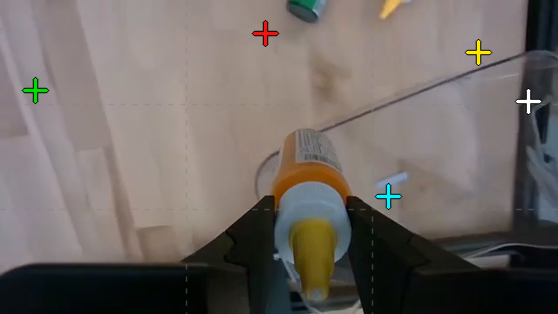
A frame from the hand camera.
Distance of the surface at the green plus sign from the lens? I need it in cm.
31

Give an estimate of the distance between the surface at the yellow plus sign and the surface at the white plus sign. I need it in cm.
8

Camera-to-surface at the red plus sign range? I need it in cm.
30

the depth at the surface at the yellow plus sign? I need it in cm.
30

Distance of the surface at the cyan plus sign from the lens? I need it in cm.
34

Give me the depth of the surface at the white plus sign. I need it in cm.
32

